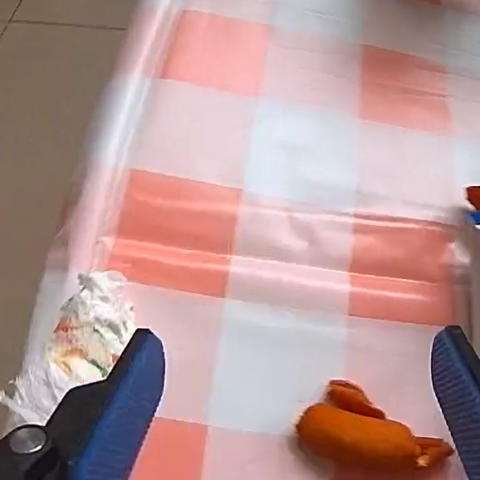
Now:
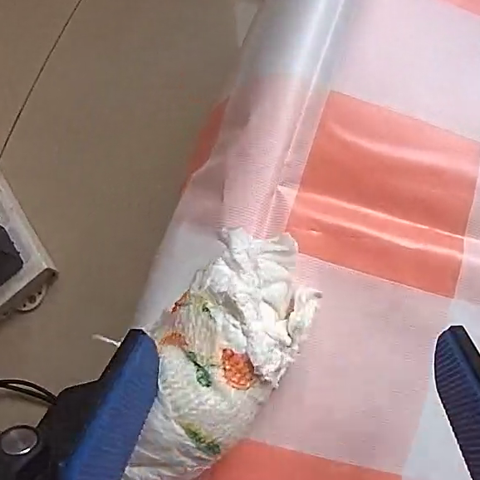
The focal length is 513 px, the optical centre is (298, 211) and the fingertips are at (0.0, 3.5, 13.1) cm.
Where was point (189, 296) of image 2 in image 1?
[73, 322]
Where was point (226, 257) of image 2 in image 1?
[96, 293]
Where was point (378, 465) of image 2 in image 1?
[189, 418]
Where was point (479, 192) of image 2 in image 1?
[240, 224]
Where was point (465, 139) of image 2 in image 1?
[229, 188]
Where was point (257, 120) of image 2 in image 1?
[85, 194]
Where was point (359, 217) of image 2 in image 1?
[155, 251]
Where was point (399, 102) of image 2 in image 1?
[180, 170]
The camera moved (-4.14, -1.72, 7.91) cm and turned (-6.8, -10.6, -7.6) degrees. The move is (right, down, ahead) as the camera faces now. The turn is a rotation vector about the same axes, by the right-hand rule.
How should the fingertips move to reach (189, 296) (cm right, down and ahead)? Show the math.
Same point in image 1: (73, 322)
Lens distortion: too large to triangulate
Estimated depth ≈ 13.7 cm
Right of the camera = (x − centre x) × depth ÷ focal length = (189 − 298) × 13.7 ÷ 513 = -2.9 cm
Down from the camera = (y − centre y) × depth ÷ focal length = (296 − 211) × 13.7 ÷ 513 = 2.3 cm
From the fingertips = (right, down, depth) − fingertips = (-2.9, 2.3, 13.7) − (0.0, 3.5, 13.1) = (-2.9, -1.2, 0.6) cm
Between the fingers? maybe
